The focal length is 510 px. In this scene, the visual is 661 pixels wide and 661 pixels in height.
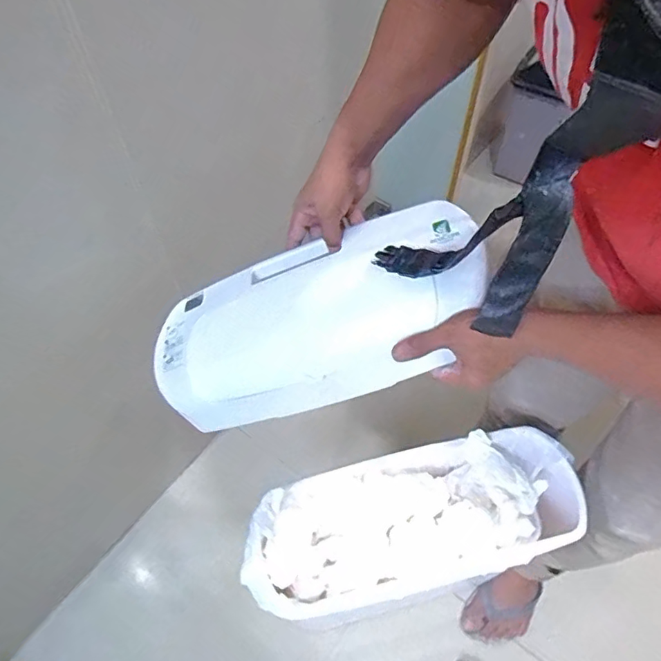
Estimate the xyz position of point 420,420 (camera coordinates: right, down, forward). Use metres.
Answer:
(0.204, 0.203, 1.166)

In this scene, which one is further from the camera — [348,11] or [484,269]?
[348,11]

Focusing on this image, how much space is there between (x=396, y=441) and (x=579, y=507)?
53.4 centimetres

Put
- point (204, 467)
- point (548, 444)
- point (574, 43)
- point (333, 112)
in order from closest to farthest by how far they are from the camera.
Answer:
point (574, 43) < point (548, 444) < point (333, 112) < point (204, 467)

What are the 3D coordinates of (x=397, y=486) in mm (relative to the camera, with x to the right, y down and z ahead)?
(89, 205, 677)

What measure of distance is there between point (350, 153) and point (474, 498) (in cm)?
45.1

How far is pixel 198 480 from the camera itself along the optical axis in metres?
1.09

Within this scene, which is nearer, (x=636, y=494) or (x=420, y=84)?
(x=420, y=84)

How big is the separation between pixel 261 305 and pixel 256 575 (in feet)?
1.06

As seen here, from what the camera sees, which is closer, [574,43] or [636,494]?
[574,43]

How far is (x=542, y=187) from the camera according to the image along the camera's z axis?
327 millimetres

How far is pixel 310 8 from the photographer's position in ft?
2.44

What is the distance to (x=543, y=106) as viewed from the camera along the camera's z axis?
150.6 centimetres

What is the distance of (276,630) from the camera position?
952mm

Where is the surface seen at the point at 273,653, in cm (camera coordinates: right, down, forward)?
(-10.3, 58.6, 93.2)

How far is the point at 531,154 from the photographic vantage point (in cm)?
156.7

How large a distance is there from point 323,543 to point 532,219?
50.4 centimetres

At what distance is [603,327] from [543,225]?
4.75 inches

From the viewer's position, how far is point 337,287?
0.58 metres

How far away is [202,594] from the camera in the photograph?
975 millimetres

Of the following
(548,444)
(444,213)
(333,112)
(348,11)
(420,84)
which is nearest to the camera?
(420,84)

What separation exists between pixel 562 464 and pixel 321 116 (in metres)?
0.66

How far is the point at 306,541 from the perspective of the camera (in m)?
0.64
